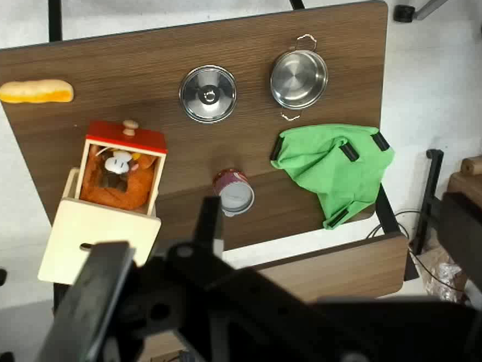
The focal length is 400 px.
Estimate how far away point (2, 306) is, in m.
1.593
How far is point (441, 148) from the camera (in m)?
1.702
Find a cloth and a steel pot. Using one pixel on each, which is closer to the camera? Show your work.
Cloth: at (343, 180), depth ≈ 79.7 cm
Steel pot: at (300, 69), depth ≈ 68.5 cm
Compare the depths: 68.5 < 79.7
Answer: steel pot
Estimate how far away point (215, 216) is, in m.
0.136
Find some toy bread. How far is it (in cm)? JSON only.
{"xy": [37, 91], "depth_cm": 59.2}
